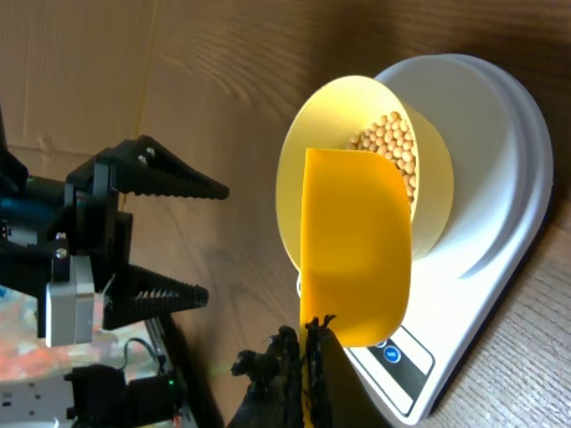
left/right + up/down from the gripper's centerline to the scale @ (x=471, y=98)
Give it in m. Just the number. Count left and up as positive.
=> [-0.092, 0.043]
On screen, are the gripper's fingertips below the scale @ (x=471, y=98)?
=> yes
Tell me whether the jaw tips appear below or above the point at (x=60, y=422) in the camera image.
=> above
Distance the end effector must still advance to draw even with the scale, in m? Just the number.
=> 0.145
